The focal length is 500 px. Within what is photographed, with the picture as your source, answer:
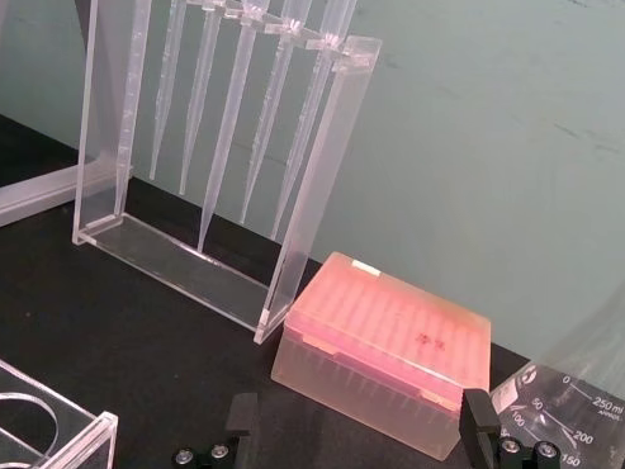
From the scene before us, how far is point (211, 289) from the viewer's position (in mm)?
347

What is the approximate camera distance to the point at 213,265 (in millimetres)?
368

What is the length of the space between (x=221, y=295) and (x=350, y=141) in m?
0.408

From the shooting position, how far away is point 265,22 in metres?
0.260

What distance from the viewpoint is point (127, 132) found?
32.6cm

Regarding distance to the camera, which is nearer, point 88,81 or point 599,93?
point 88,81

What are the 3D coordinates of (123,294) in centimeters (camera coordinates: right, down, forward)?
(-12.1, 3.9, 32.1)

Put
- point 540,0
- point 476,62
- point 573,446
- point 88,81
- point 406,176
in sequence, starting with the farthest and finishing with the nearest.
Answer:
point 406,176 > point 476,62 > point 540,0 > point 88,81 > point 573,446

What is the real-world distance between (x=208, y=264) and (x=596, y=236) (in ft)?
1.676

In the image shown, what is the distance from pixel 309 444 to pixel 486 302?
520 millimetres

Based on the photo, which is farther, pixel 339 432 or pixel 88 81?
pixel 88 81

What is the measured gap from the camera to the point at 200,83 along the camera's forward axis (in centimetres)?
29.5

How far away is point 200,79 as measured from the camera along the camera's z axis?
293mm

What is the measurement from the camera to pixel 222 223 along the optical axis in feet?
1.420

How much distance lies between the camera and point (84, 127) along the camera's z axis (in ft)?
1.024

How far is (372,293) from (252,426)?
174 millimetres

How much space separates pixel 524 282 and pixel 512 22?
0.335m

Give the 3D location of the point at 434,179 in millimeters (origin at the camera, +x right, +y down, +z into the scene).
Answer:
(164, -74, 672)

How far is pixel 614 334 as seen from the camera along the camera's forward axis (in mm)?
241

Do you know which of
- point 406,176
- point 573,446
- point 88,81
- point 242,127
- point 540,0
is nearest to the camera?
point 573,446

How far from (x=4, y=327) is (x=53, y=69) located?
2.179ft

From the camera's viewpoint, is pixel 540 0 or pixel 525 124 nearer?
pixel 540 0

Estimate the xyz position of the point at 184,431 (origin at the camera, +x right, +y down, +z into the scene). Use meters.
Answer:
(-0.064, 0.099, 0.248)
